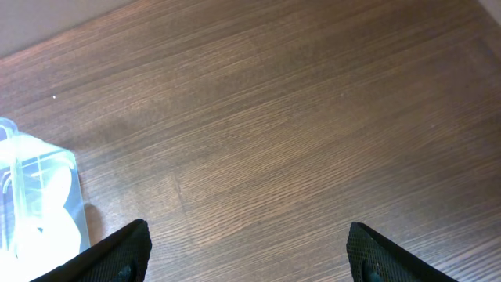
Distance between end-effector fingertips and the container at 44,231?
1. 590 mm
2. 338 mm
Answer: 2
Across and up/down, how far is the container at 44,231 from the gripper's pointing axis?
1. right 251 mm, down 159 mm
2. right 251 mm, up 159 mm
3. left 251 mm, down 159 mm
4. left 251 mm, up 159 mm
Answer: 3
